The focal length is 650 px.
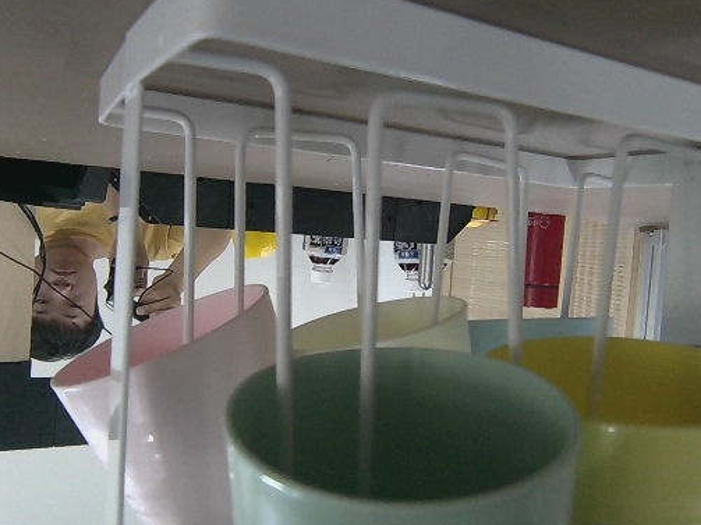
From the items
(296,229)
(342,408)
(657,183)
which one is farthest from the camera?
(296,229)

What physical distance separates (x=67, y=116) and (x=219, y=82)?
0.122m

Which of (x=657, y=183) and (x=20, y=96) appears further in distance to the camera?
(x=657, y=183)

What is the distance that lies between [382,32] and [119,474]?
116 millimetres

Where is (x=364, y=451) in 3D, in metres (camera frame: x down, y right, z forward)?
(0.046, 0.003, 0.156)

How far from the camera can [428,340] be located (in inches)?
8.64

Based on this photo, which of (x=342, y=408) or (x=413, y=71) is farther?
(x=342, y=408)

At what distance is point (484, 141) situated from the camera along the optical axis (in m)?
0.282

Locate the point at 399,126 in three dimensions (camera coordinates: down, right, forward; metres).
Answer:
(-0.055, 0.019, 0.258)

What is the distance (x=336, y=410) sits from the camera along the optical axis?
0.530 ft

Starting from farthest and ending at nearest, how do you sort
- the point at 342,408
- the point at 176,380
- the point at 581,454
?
1. the point at 176,380
2. the point at 342,408
3. the point at 581,454

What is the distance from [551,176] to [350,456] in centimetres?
19.8

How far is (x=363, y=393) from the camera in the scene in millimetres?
156

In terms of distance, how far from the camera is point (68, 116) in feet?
0.953

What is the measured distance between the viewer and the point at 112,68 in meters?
0.185

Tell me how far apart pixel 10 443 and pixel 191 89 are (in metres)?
1.069

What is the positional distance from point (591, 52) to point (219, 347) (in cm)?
12.6

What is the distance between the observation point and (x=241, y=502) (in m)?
0.117

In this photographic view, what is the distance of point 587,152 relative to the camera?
29.5 centimetres

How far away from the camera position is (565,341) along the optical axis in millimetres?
205

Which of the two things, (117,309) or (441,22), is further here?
(117,309)

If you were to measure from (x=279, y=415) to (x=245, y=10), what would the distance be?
8.7 cm

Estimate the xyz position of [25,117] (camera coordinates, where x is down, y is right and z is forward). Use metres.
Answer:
(-0.068, -0.153, 0.303)
